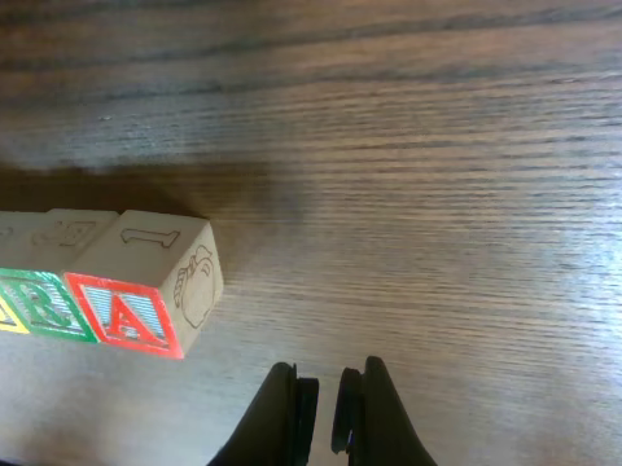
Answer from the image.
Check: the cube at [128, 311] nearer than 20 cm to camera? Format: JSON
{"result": true}
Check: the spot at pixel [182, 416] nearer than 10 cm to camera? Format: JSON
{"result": false}
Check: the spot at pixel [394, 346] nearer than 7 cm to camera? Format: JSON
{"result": false}
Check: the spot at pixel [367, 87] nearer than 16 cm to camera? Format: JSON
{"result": true}
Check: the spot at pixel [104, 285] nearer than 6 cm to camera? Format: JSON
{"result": false}
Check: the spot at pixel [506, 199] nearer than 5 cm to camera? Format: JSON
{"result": false}
